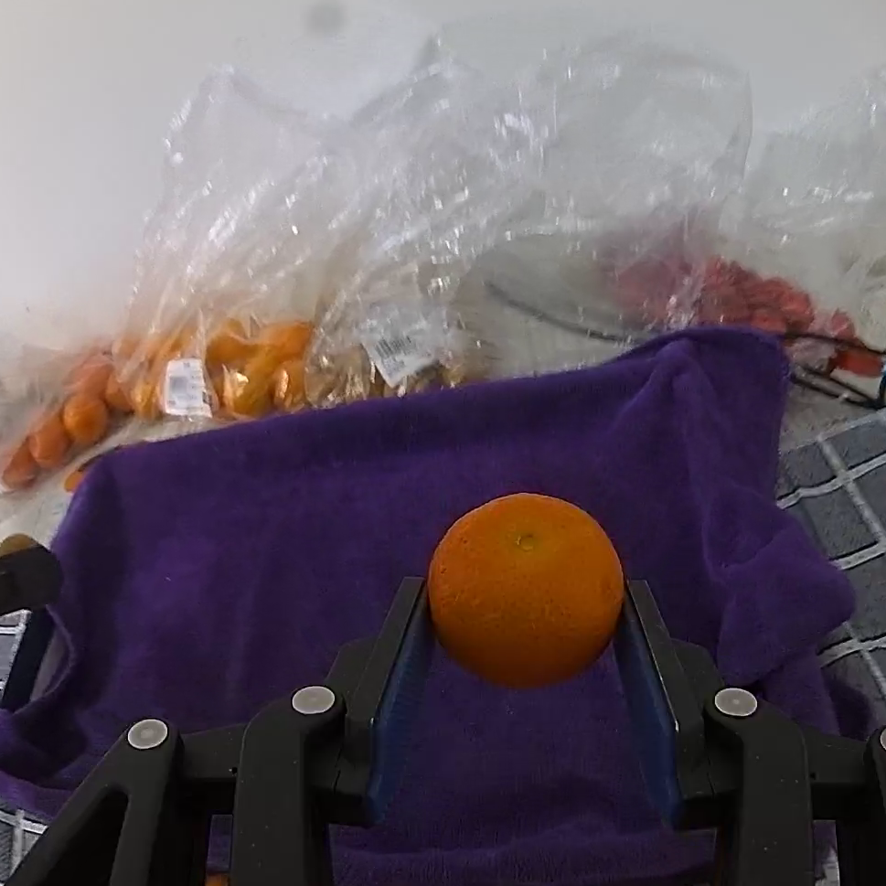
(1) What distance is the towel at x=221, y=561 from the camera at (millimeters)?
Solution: about 242 mm
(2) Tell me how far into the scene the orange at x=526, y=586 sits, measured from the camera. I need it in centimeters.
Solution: about 10.0 cm
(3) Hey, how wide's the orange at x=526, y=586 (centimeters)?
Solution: about 3.8 cm
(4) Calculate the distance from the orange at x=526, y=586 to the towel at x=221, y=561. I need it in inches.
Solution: about 8.2 in
